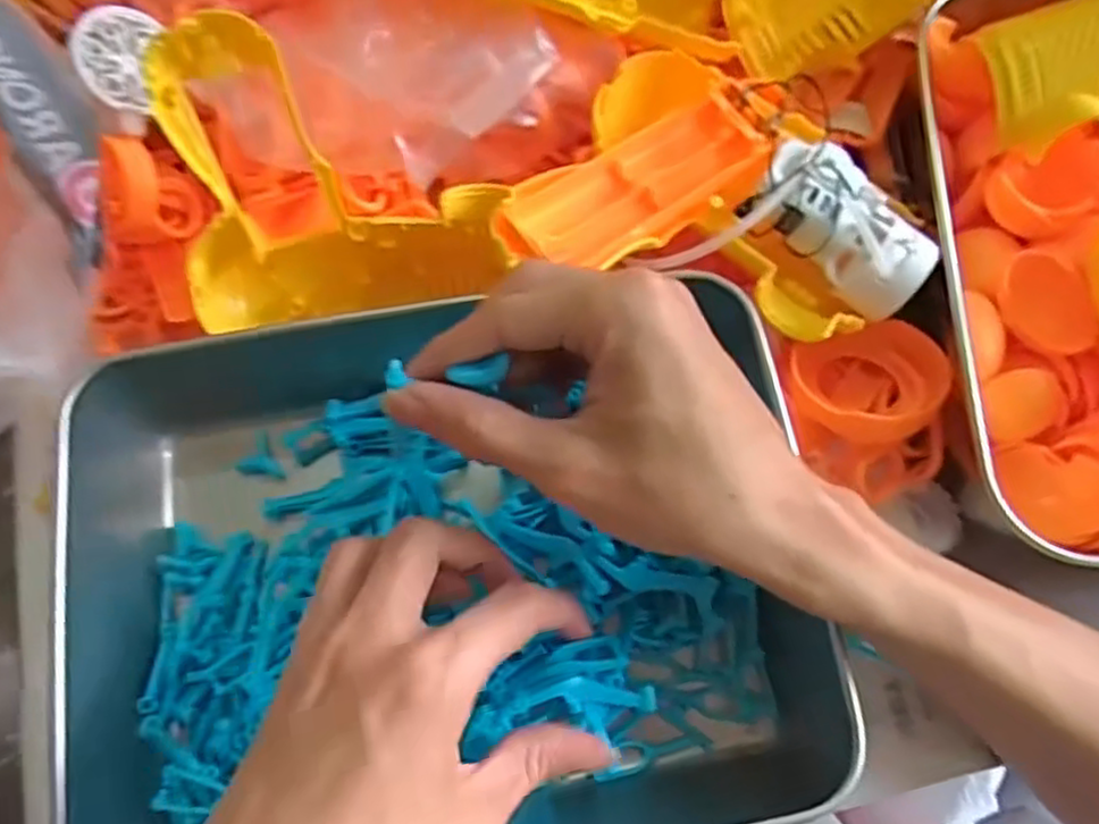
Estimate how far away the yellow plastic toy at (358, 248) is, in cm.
28.4
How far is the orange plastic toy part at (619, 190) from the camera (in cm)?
28.5
